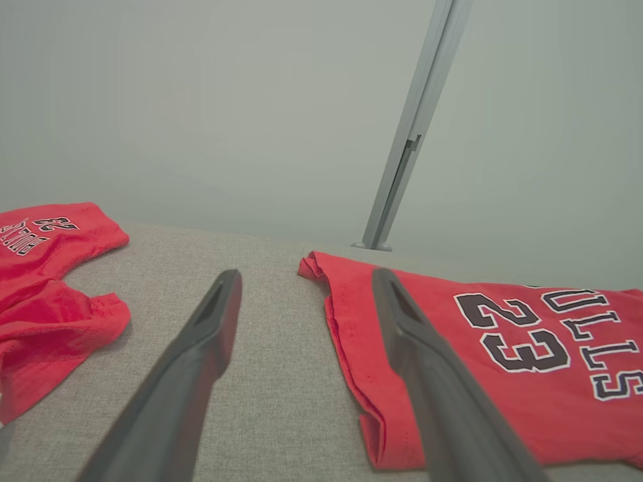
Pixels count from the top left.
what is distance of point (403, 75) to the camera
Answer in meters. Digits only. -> 0.629
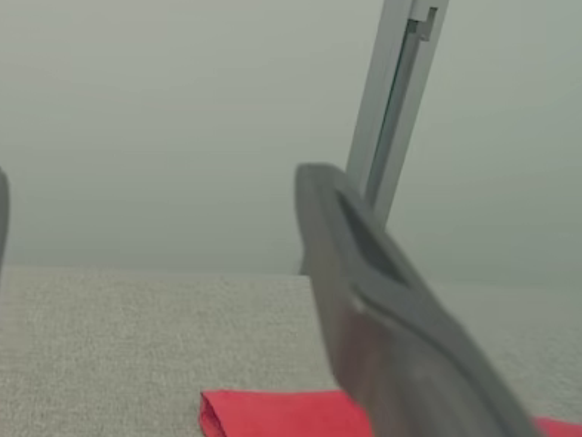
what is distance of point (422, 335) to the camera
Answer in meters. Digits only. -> 0.077
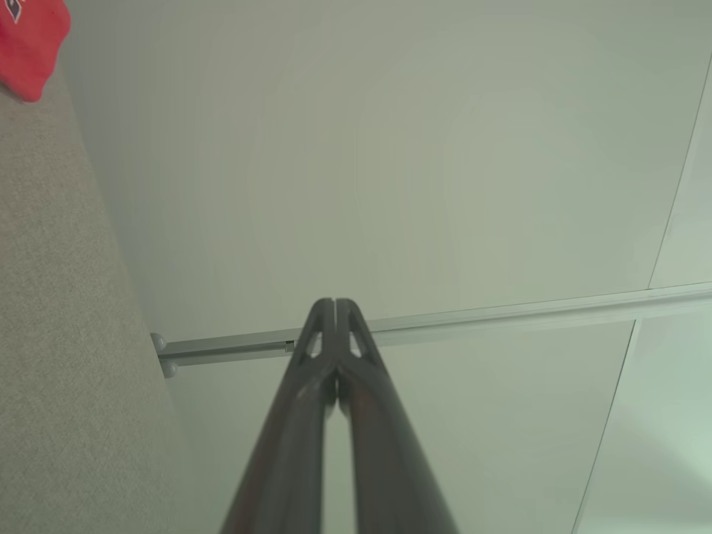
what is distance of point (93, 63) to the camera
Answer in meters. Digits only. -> 0.493
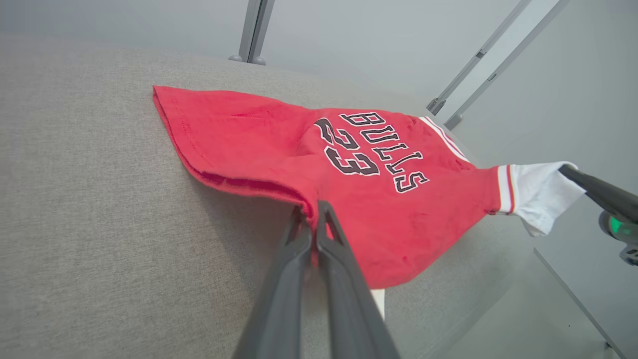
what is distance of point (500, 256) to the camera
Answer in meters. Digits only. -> 0.382
